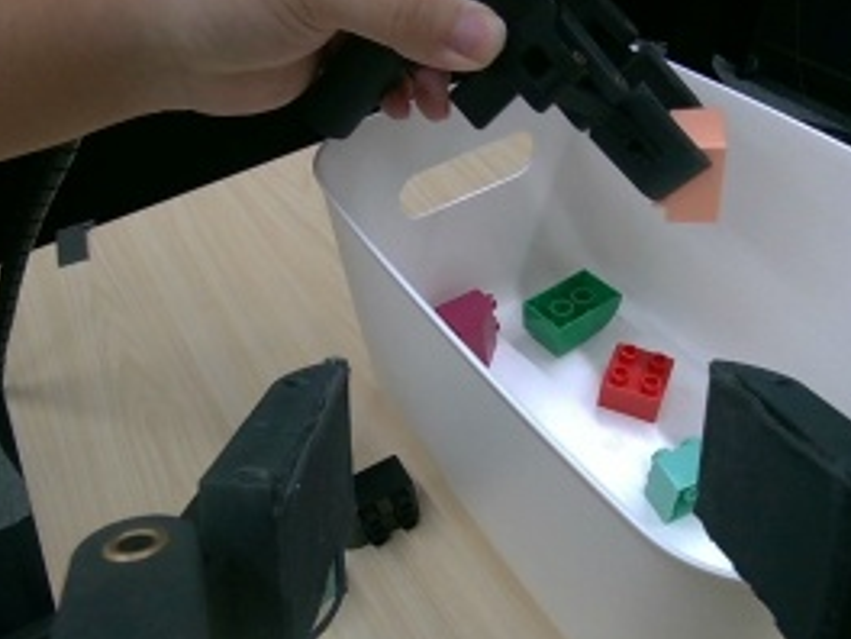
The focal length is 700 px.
Tell me how long the green brick at (572, 311) is, end to end.
(A) 10.9 centimetres
(B) 5.4 centimetres
(C) 22.0 centimetres
B
For the green brick at (572, 311) and the light teal brick at (672, 479), whose distance to the camera is larger?
(A) the green brick
(B) the light teal brick
A
What's the range from the camera to the dark pink brick at (475, 324)?
(A) 24.6 centimetres
(B) 93.2 centimetres
(C) 38.3 centimetres
(D) 59.7 centimetres
C
How far is the dark pink brick at (475, 324) away from the light teal brick at (672, 479)?
(A) 28.0 centimetres
(B) 121.7 centimetres
(C) 58.4 centimetres
(D) 13.4 centimetres
D
